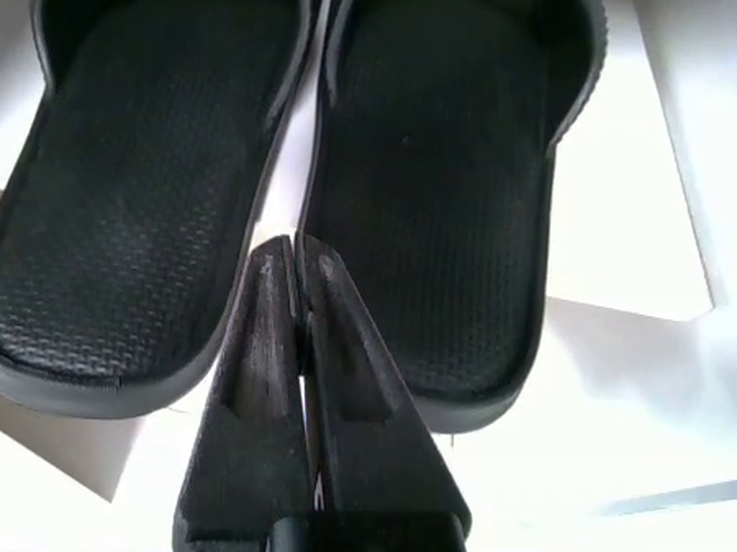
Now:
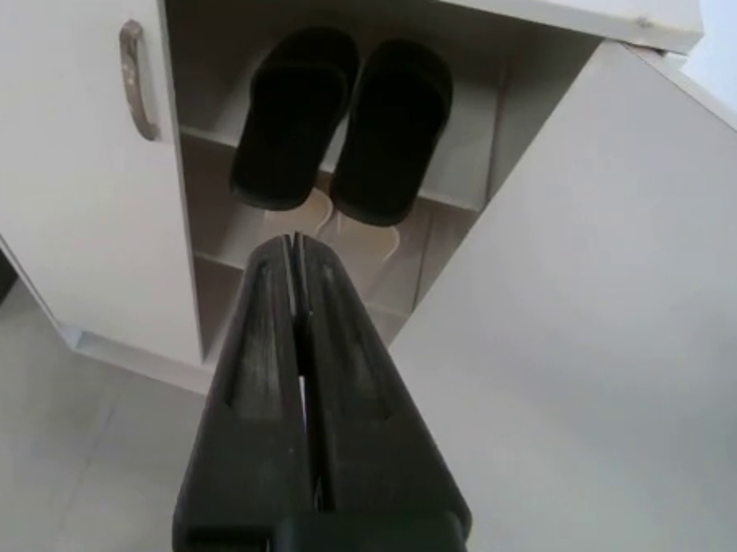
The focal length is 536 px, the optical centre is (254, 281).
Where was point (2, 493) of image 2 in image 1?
out of view
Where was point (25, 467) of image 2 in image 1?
out of view
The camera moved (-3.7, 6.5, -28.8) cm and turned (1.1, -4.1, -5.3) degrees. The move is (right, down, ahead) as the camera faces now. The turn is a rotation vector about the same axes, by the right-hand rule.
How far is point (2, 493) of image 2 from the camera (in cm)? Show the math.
Match in image 1: out of view, so can't triangulate
Depth ≈ 89.5 cm
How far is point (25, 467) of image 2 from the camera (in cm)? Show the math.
Match in image 1: out of view, so can't triangulate
Depth ≈ 91.5 cm
